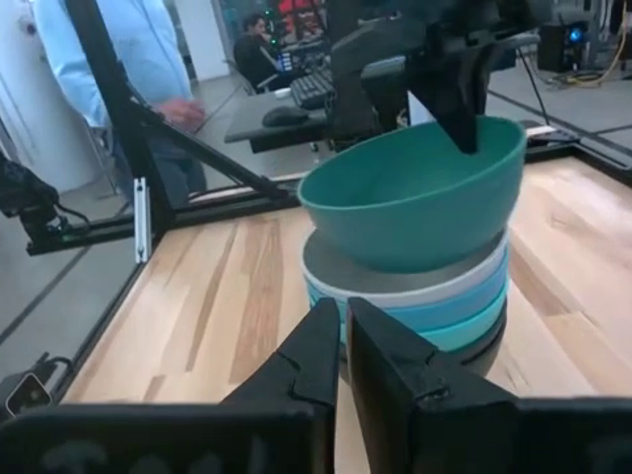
The surface at column 236, row 269 sits 612 mm from the camera.
Taking depth into account, the surface at column 236, row 269 and the surface at column 17, row 353 are 1959 mm apart.
Between the surface at column 169, row 184 and the surface at column 17, row 353, the object deeper in the scene is the surface at column 17, row 353.
